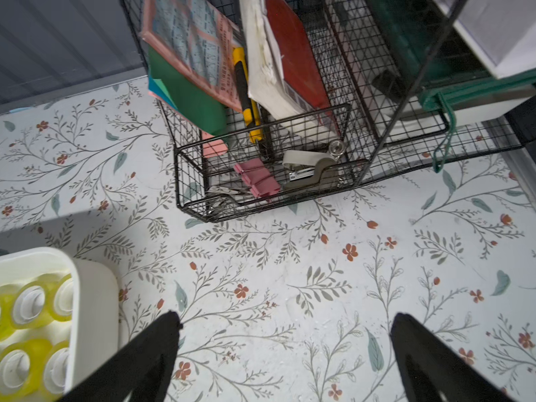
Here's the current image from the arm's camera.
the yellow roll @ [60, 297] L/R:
left
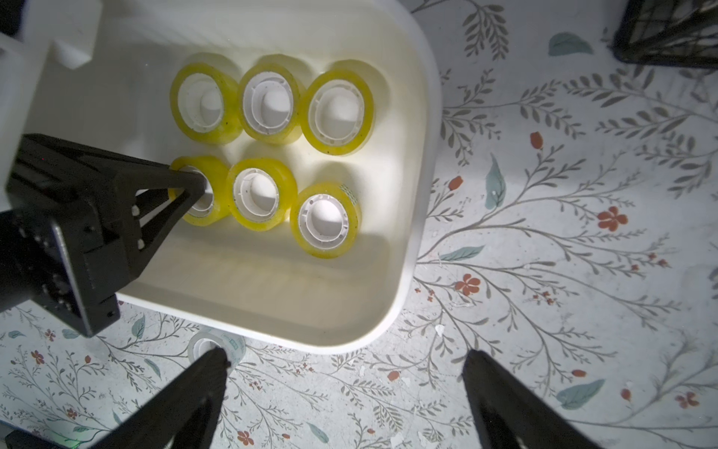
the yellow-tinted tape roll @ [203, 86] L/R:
left
